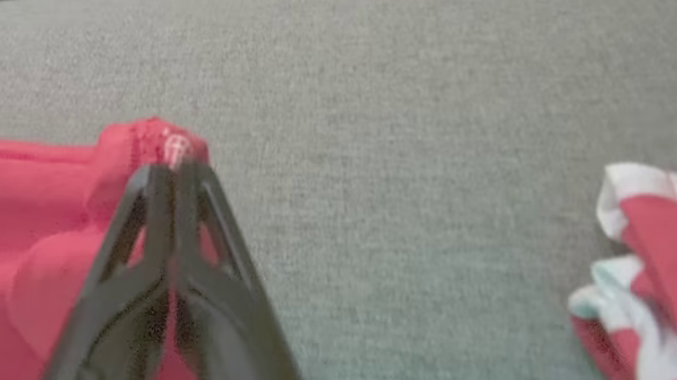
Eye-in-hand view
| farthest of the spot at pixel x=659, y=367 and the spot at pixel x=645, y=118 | The spot at pixel x=645, y=118. |
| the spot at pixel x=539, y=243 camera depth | 18.1 cm. |
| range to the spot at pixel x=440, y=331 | 16.7 cm. |
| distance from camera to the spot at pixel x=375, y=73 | 22.4 cm. |
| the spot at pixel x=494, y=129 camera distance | 20.5 cm. |
